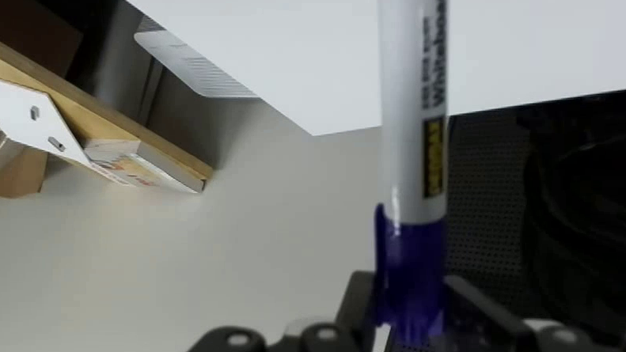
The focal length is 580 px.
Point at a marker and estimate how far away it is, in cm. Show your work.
Position in the image: (411, 111)
Opposite edges: (382, 147), (448, 148)
Apparent size = sqrt((448 - 382)^2 + (148 - 147)^2) = 66 px
True size: about 1.6 cm
Depth = focal length * true size / apparent size = 580 * 1.6 / 66 = 14.1 cm
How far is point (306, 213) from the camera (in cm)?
117.1
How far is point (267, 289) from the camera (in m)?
1.17
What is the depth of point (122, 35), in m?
1.86
